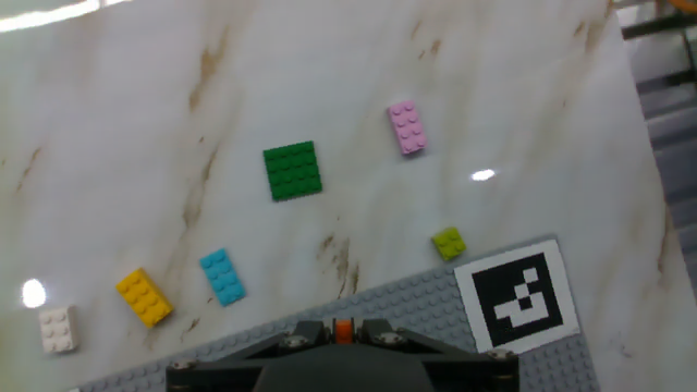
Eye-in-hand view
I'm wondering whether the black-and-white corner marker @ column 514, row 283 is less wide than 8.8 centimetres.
Yes

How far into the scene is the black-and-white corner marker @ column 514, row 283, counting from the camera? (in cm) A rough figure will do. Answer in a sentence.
The camera is 32 centimetres from the black-and-white corner marker @ column 514, row 283.

